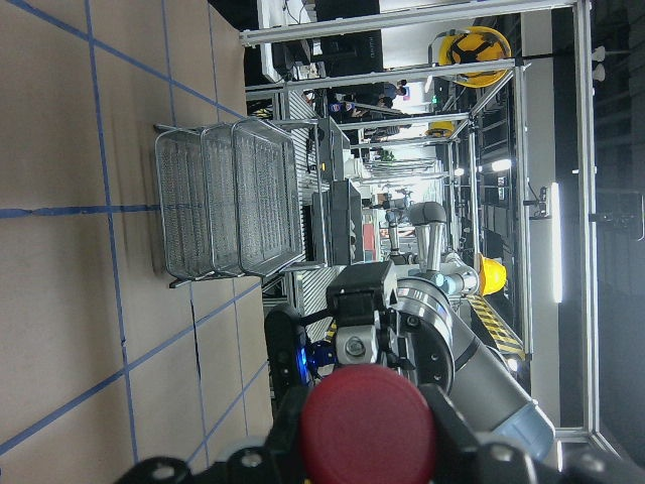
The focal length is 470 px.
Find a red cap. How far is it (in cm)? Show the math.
Location: (366, 420)
Endpoints: (300, 424), (433, 424)
Apparent size = 433 − 300 = 133 px
Physical size ≈ 3.2 cm
Distance from the camera = focal length × physical size / apparent size = 470 × 3.2 / 133 = 11.3 cm
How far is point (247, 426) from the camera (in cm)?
114.7
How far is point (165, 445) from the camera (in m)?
0.770
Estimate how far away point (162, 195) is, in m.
0.784
